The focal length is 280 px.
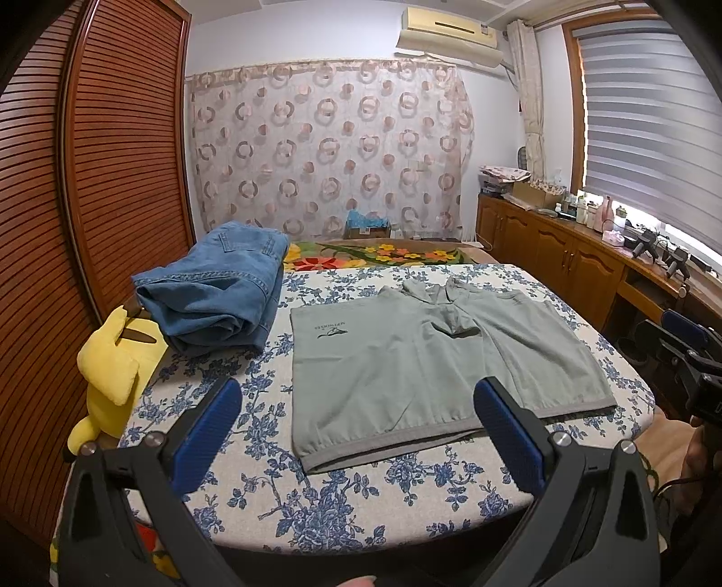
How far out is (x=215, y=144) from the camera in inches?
67.84

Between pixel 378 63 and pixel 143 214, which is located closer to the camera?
pixel 143 214

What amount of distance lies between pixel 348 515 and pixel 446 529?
76mm

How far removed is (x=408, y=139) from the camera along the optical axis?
189.9cm

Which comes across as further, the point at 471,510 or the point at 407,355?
the point at 407,355

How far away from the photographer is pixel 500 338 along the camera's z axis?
35.1cm

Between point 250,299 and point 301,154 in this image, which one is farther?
point 301,154

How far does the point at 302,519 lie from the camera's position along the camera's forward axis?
0.157 metres

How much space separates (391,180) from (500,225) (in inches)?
37.12

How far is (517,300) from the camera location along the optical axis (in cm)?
43.7

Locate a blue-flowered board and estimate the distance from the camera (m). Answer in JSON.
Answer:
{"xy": [342, 505], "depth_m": 0.171}

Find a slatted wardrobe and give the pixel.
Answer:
(90,180)

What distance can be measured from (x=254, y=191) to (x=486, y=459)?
88.16 inches

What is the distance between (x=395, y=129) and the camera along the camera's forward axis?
1.859 m

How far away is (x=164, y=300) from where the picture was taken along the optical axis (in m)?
0.259

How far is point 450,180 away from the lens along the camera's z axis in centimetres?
204.7

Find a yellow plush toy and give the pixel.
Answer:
(113, 370)

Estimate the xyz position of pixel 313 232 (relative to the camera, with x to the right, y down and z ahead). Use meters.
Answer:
(-0.369, -0.544, 2.205)

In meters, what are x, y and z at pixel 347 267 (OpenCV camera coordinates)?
(-0.053, -0.148, 1.290)

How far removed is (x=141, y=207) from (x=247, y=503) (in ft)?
3.416
